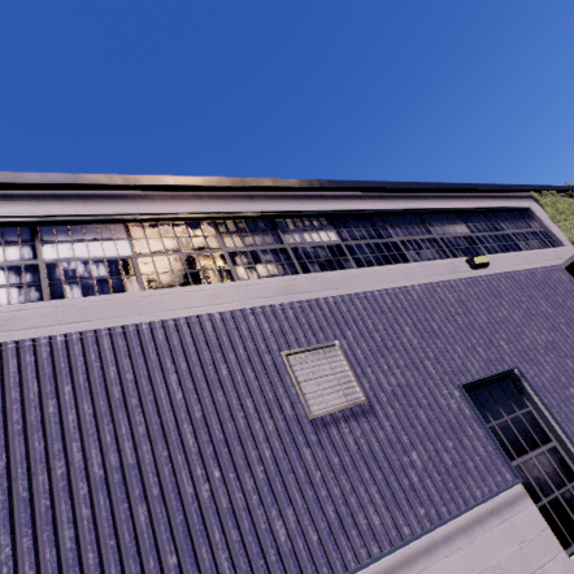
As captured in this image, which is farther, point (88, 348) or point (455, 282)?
point (455, 282)

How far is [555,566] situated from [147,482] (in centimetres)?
522

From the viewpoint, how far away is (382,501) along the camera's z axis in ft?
16.5

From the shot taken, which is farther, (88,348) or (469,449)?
(469,449)

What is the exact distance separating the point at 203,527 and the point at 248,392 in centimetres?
162

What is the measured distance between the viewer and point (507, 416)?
22.6ft

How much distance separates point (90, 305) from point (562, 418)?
7620 mm

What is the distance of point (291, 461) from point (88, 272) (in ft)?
12.1

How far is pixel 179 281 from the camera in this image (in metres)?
6.13

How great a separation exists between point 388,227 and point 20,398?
24.0 ft

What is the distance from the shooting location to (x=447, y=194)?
34.8ft

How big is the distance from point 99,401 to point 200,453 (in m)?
1.27

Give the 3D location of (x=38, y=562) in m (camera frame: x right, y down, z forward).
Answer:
(-2.20, 2.44, 3.48)

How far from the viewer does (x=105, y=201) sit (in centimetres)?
636

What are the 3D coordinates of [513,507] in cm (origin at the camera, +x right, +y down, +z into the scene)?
(305, 298, 566)

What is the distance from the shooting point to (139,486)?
414cm

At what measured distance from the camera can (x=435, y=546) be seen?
4.92m

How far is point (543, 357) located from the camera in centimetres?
793

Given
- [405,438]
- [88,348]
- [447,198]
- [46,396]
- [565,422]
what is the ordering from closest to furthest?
[46,396] → [88,348] → [405,438] → [565,422] → [447,198]

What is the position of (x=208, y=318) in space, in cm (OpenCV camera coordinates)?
(-110, 45, 572)

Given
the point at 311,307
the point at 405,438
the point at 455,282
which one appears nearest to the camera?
the point at 405,438

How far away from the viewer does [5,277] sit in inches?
203

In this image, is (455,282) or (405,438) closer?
(405,438)
